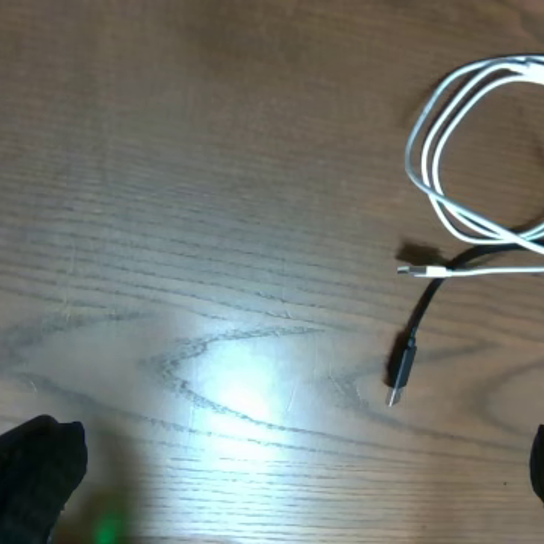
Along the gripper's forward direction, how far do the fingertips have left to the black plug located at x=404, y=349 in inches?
7.3
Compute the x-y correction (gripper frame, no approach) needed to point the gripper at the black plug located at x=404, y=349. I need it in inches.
2.3 to the right, then 4.2 down
